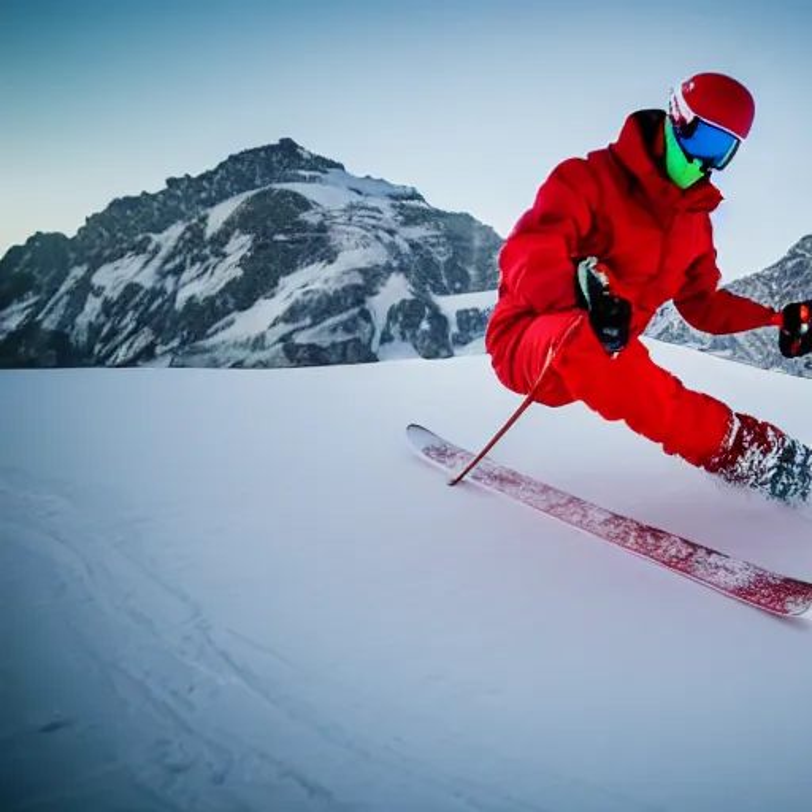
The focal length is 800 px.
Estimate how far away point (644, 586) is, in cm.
178.0
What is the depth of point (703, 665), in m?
1.516
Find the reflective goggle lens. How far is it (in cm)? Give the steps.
Location: (708, 143)
Endpoints: (677, 129), (733, 154)
Span in pixels = √((733 − 677)² + (154 − 129)²) = 61 px
Actual span ≈ 15.8 cm
Distance from the camera = focal length × actual span / span in pixels = 800 × 15.8 / 61 = 207.2 cm
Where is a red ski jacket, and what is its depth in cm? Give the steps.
Location: (622, 241)
Endpoints: (501, 257), (711, 232)
Span in pixels = √((711 − 501)² + (257 − 232)²) = 211 px
Actual span ≈ 59.4 cm
Distance from the camera = focal length × actual span / span in pixels = 800 × 59.4 / 211 = 225.2 cm
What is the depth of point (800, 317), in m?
2.389
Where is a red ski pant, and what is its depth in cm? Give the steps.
Location: (617, 386)
Endpoints: (516, 344), (725, 436)
Span in pixels = √((725 − 516)² + (436 − 344)²) = 228 px
Actual span ≈ 59.8 cm
Distance from the camera = focal length × actual span / span in pixels = 800 × 59.8 / 228 = 209.8 cm
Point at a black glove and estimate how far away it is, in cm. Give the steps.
Location: (603, 305)
Endpoints: (582, 260), (620, 349)
Span in pixels = √((620 − 582)² + (349 − 260)²) = 97 px
Actual span ≈ 22.8 cm
Distance from the camera = focal length × actual span / span in pixels = 800 × 22.8 / 97 = 188.0 cm
